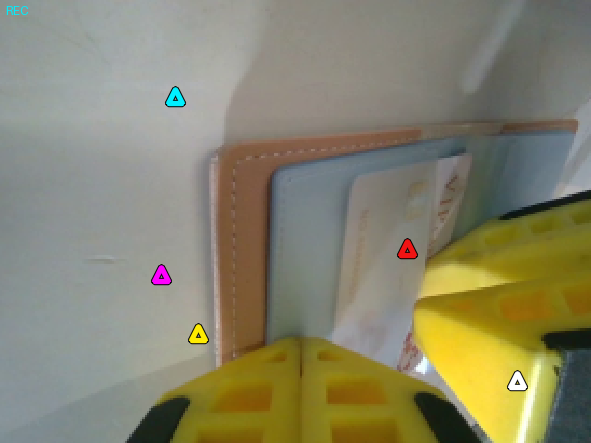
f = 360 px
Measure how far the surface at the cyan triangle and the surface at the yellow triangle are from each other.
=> ~0.051 metres.
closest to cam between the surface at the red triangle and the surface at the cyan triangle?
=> The surface at the cyan triangle.
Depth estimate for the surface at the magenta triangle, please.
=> ~0.070 metres.
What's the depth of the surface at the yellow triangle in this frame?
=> ~0.081 metres.
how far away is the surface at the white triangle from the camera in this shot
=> ~0.074 metres.
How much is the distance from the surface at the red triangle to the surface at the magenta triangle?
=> ~0.070 metres.
